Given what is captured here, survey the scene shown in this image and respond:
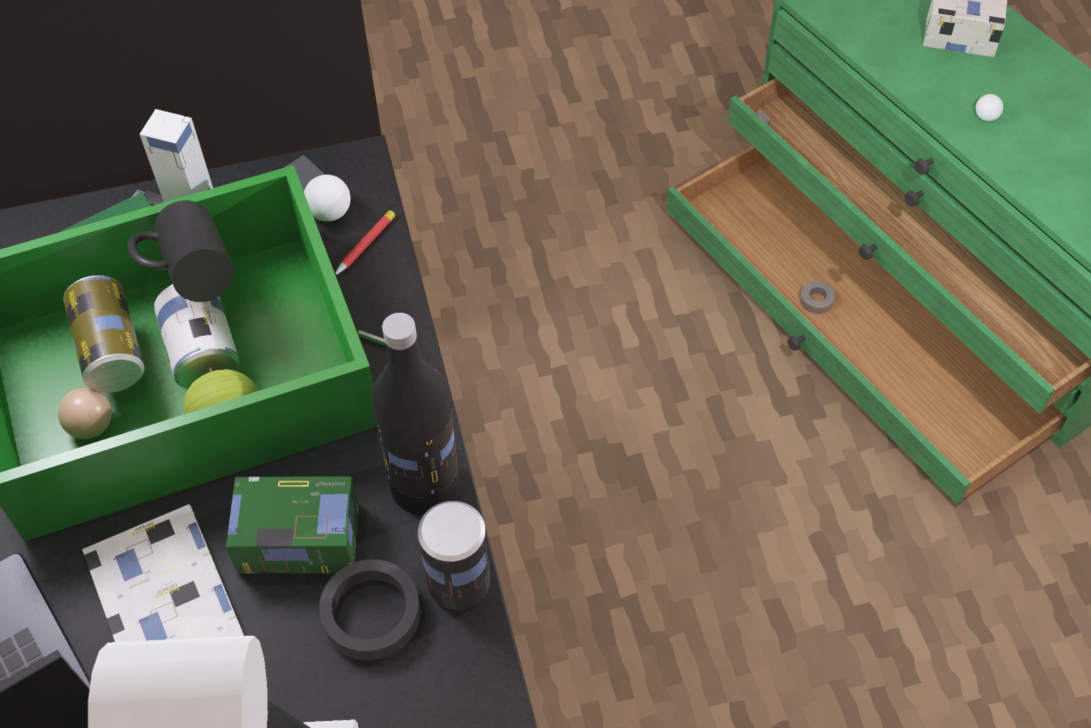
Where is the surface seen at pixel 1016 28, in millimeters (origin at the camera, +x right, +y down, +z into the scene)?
(805, -574, 2481)

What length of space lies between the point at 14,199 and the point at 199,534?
0.78 metres

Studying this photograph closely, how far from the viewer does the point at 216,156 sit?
2.10 meters

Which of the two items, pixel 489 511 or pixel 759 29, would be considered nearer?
pixel 489 511

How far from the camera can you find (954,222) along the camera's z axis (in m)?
2.42

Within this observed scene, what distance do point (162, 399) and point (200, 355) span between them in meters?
0.09

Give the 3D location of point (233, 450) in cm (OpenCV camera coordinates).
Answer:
(-33.5, 9.3, 156.0)

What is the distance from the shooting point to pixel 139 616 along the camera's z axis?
1488 millimetres

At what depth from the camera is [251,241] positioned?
1743 mm

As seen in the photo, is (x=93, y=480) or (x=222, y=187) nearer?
(x=93, y=480)

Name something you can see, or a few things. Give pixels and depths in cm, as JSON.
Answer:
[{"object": "can", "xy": [454, 554], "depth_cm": 140.2}, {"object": "book", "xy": [161, 582], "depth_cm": 150.9}]

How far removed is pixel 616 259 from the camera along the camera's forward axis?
2.74 m

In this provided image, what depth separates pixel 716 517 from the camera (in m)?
2.44

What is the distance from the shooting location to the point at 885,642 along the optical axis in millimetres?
2313

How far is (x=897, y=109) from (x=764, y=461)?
0.63m

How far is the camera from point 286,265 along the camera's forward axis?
1749 millimetres

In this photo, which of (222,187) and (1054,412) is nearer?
(222,187)

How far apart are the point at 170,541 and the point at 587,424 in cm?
111.7
